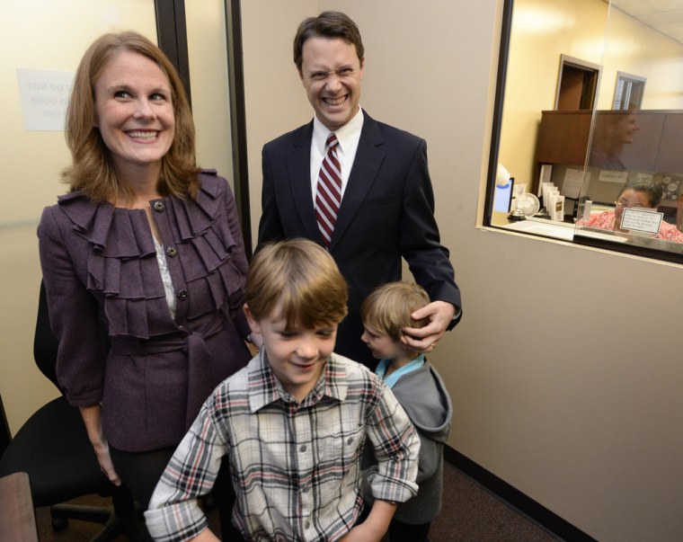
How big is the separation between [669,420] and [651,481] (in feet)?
0.83

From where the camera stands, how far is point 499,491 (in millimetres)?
2162

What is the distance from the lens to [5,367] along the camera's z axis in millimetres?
2154

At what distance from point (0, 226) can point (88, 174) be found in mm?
1324

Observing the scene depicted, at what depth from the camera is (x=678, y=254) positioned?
1.50 metres

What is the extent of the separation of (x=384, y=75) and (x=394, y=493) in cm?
191

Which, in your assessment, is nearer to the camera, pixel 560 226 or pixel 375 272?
pixel 375 272

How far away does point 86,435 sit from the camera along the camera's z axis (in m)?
1.63

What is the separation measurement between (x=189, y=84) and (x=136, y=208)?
1.44 metres

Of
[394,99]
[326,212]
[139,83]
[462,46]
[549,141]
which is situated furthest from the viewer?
[549,141]

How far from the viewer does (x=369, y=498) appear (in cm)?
116

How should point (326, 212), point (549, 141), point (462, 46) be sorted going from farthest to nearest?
point (549, 141) > point (462, 46) > point (326, 212)

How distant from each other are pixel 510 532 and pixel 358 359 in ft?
3.92

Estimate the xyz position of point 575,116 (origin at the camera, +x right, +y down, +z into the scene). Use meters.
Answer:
(1.33, -0.88, 2.63)

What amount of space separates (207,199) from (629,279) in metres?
1.41

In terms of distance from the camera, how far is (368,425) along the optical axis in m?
1.02

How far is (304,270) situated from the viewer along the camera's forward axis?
34.8 inches

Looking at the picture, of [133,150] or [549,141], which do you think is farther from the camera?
[549,141]

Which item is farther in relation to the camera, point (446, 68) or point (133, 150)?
point (446, 68)

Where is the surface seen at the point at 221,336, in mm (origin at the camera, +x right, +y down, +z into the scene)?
(-307, 168, 1183)

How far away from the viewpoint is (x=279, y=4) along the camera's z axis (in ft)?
7.95

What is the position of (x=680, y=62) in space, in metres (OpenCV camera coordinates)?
(1.17, -0.72, 1.59)

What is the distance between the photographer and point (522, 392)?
198 cm
